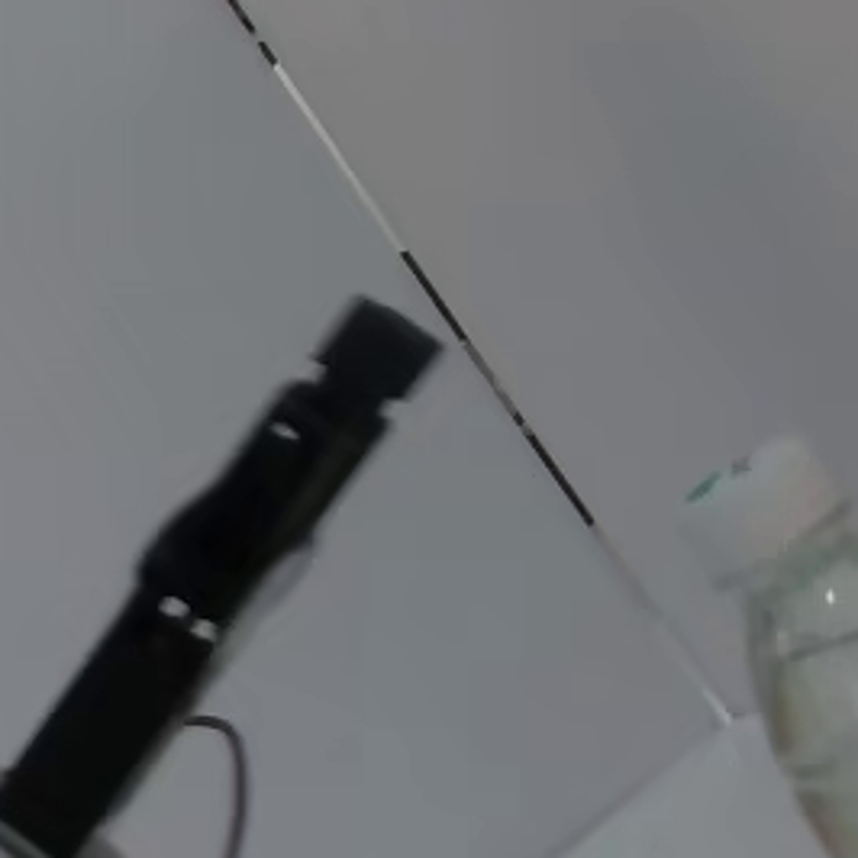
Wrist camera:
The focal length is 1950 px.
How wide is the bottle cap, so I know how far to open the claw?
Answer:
about 2.0 cm
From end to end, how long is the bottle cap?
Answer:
about 3.3 cm
